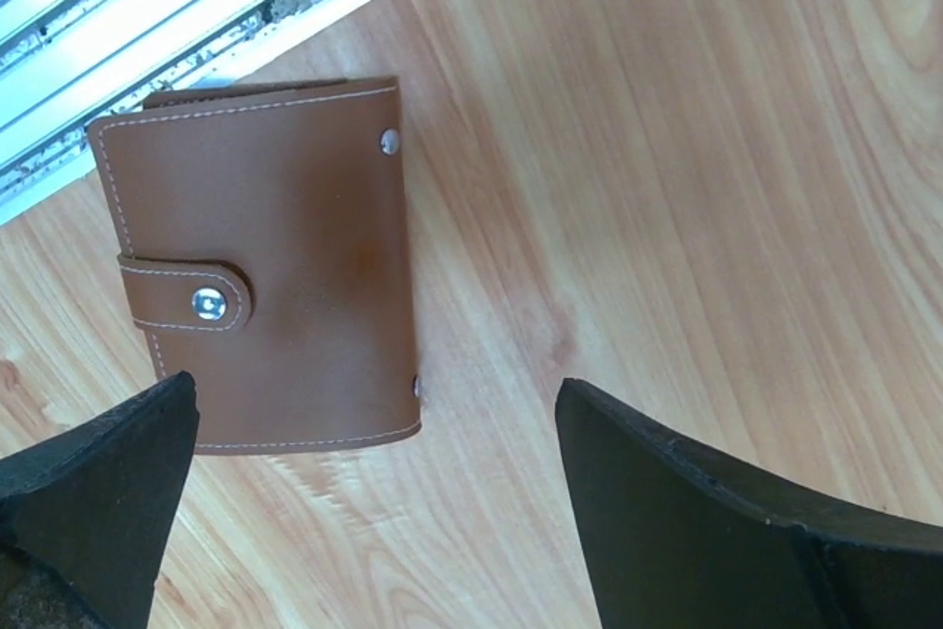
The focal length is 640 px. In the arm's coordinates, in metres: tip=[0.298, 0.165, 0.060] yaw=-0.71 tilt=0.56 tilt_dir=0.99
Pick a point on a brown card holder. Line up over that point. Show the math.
Brown card holder: pixel (253, 172)
Spot straight below the gripper: (386, 335)
Offset right in the picture ≈ -0.036 m
Offset up in the picture ≈ 0.046 m
Picture right, in the arm's axes = (cos(yaw), sin(yaw)) = (cos(-0.71), sin(-0.71)) = (0.758, -0.652)
Picture up, in the arm's axes = (-sin(yaw), cos(yaw)) = (0.652, 0.758)
Move = offset right · picture right + offset up · picture up = -0.036 · (0.758, -0.652) + 0.046 · (0.652, 0.758) = (0.003, 0.058) m
New position = tip + move = (0.298, 0.165) + (0.003, 0.058) = (0.301, 0.223) m
Distance to move = √(0.003² + 0.058²) = 0.058 m
Lined up already (within 0.02 m)? 0.058 ≥ 0.02, so no
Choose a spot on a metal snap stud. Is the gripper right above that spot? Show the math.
Metal snap stud: pixel (210, 300)
Spot straight below the gripper: (386, 335)
Offset right in the picture ≈ -0.049 m
Offset up in the picture ≈ 0.011 m
Picture right, in the arm's axes = (cos(yaw), sin(yaw)) = (cos(-0.71), sin(-0.71)) = (0.758, -0.652)
Picture up, in the arm's axes = (-sin(yaw), cos(yaw)) = (0.652, 0.758)
Move = offset right · picture right + offset up · picture up = -0.049 · (0.758, -0.652) + 0.011 · (0.652, 0.758) = (-0.030, 0.040) m
New position = tip + move = (0.298, 0.165) + (-0.030, 0.040) = (0.268, 0.205) m
Distance to move = √((-0.030)² + 0.040²) = 0.050 m
Lined up (within 0.02 m)? 0.050 ≥ 0.02, so no
